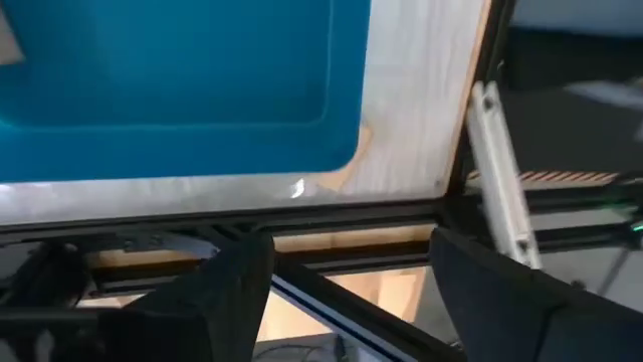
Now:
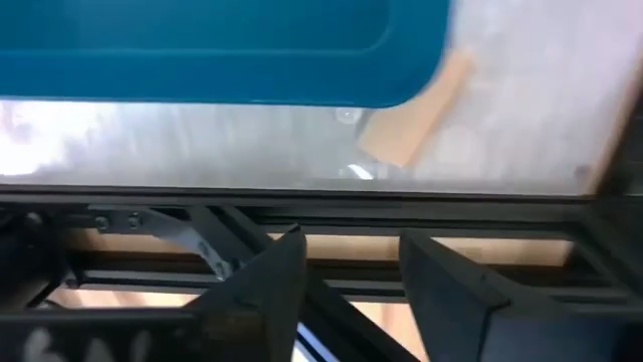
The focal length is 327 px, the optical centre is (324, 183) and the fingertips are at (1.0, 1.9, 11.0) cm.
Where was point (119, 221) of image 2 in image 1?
[142, 242]
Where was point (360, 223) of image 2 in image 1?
[313, 226]
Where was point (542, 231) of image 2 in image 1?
[419, 220]
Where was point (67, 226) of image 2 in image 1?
[96, 250]
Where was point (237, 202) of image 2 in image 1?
[231, 221]
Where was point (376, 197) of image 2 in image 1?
[321, 209]
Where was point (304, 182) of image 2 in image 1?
[273, 202]
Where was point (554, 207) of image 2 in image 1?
[424, 206]
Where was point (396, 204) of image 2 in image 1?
[334, 213]
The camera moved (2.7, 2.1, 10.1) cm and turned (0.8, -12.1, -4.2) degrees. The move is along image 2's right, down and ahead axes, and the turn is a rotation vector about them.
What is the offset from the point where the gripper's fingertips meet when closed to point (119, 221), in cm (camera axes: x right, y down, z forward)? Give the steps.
In image 1: (142, 242)
Lens distortion: small
Corrected for the turn = (142, 242) rotated by (-0.8, 12.1, 4.2) degrees = (220, 231)
Parallax in x = 220 - 119 = 101 px
Pixels from centre = 220 - 324 = -104 px
Depth = (focal length × move right - pixels from centre × move ahead) / parallax = (327 × 2.7 - (-104) × 10.1) / 101 = (882.9 - (-1050.4)) / 101 = 1933.3 / 101 = 19.1 cm
Right of the camera ≈ -12.2 cm
Down from the camera ≈ 2.2 cm
From the fingertips = (right, down, depth) - fingertips = (-12.2, 2.2, 19.1) - (1.0, 1.9, 11.0) = (-13.2, 0.3, 8.1) cm
Would the fingertips close on that exact spot? no
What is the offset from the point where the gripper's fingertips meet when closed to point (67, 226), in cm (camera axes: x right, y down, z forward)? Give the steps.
In image 1: (96, 250)
Lens distortion: small
Corrected for the turn = (96, 250) rotated by (-0.8, 12.1, 4.2) degrees = (182, 234)
Parallax in x = 182 - 67 = 115 px
Pixels from centre = 182 - 324 = -142 px
Depth = (focal length × move right - pixels from centre × move ahead) / parallax = (327 × 2.7 - (-142) × 10.1) / 115 = (882.9 - (-1434.2)) / 115 = 2317.1 / 115 = 20.1 cm
Right of the camera ≈ -16.0 cm
Down from the camera ≈ 2.7 cm
From the fingertips = (right, down, depth) - fingertips = (-16.0, 2.7, 20.1) - (1.0, 1.9, 11.0) = (-17.0, 0.8, 9.1) cm
Would the fingertips close on that exact spot? no
